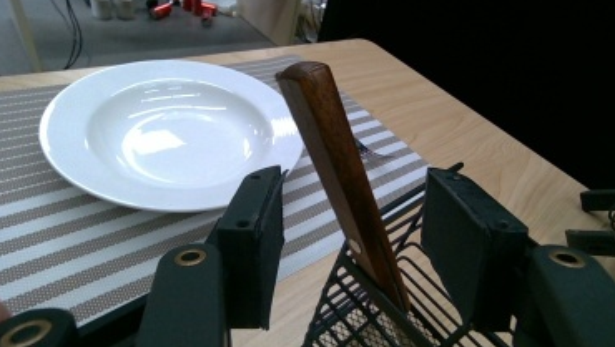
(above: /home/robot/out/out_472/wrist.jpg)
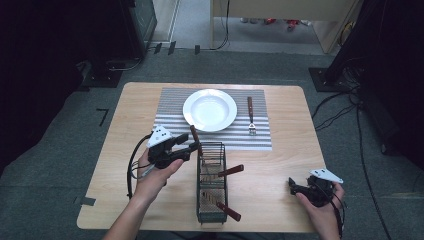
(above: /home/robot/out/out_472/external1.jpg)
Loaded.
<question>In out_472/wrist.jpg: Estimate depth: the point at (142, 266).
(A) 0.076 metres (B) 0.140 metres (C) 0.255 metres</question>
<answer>C</answer>
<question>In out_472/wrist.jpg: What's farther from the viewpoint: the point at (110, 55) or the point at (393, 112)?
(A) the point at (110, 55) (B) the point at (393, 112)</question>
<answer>A</answer>
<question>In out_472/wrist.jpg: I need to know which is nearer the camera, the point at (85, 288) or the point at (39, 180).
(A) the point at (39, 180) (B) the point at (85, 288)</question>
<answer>B</answer>
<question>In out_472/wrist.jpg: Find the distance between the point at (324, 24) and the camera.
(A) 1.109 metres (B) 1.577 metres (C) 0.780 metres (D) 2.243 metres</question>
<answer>B</answer>
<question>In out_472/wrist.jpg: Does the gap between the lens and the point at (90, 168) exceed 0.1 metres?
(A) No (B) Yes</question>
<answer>B</answer>
